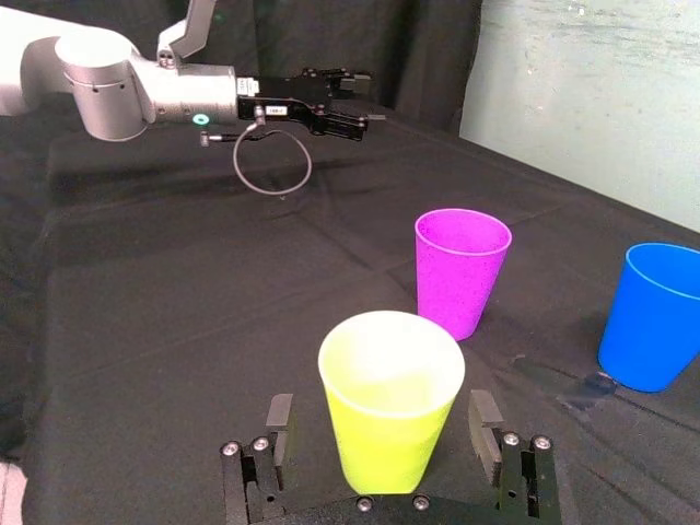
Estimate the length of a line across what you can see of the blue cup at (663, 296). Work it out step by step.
Physical size ~ 9.6 cm
Endpoints: (638, 389), (678, 246)
Apparent size = sqrt((678 - 638)**2 + (389 - 246)**2) = 148 px
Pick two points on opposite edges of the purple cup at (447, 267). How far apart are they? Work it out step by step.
Physical size ~ 5.4 cm
Endpoints: (416, 255), (492, 285)
Apparent size = sqrt((492 - 416)**2 + (285 - 255)**2) = 82 px
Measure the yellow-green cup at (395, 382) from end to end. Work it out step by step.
Physical size ~ 8.7 cm
Endpoints: (379, 311), (418, 481)
Apparent size = sqrt((418 - 379)**2 + (481 - 311)**2) = 174 px
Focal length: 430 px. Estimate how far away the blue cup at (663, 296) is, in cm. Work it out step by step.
Distance = focal length * physical size / apparent size = 430 * 9.6 / 148 = 27.9 cm
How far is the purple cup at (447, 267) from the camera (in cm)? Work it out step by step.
Distance = focal length * physical size / apparent size = 430 * 5.4 / 82 = 28.3 cm
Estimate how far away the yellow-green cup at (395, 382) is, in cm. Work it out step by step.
Distance = focal length * physical size / apparent size = 430 * 8.7 / 174 = 21.5 cm
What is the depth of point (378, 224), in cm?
46.1
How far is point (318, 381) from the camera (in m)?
0.283
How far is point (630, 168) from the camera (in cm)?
74.9
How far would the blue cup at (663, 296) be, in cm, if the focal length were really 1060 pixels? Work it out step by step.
Distance = focal length * physical size / apparent size = 1060 * 9.6 / 148 = 68.8 cm
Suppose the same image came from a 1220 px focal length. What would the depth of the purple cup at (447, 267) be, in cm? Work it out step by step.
Distance = focal length * physical size / apparent size = 1220 * 5.4 / 82 = 80.3 cm
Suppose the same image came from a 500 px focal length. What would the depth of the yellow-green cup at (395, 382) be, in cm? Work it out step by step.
Distance = focal length * physical size / apparent size = 500 * 8.7 / 174 = 25.0 cm
